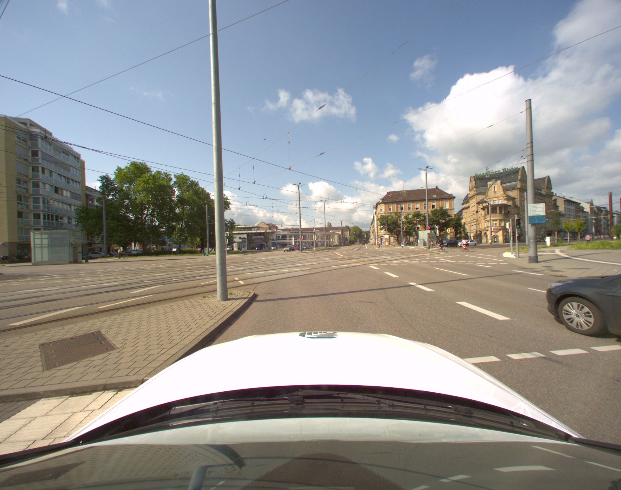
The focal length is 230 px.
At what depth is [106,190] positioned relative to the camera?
4825 cm

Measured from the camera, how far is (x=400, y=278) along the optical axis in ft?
34.0

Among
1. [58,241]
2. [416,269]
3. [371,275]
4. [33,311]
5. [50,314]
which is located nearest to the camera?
[50,314]

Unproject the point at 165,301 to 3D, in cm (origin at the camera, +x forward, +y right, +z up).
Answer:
(671, -432, -164)

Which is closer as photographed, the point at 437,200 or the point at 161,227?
the point at 161,227

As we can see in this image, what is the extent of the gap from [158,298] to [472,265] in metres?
16.8

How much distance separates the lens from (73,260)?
3034 centimetres

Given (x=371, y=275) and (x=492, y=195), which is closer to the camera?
(x=371, y=275)

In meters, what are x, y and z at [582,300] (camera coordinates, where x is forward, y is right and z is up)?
(3.87, 4.46, -0.93)

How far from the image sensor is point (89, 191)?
59390 millimetres

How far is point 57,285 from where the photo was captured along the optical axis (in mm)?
11113

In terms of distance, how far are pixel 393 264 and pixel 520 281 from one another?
304 inches

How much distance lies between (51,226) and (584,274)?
6553 centimetres

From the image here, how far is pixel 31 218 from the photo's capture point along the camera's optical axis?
40.0 meters

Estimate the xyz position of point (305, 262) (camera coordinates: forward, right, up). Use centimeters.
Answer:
(2005, -77, -161)

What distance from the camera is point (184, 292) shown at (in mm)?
7972

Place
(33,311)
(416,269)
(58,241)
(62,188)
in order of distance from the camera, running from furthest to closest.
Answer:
(62,188) → (58,241) → (416,269) → (33,311)

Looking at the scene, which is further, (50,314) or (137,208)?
(137,208)

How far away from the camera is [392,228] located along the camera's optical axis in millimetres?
74076

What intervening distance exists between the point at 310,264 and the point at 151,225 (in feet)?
184

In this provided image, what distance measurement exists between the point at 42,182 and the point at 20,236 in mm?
10458

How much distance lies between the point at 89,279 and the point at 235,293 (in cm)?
1182

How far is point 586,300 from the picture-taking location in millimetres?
3826
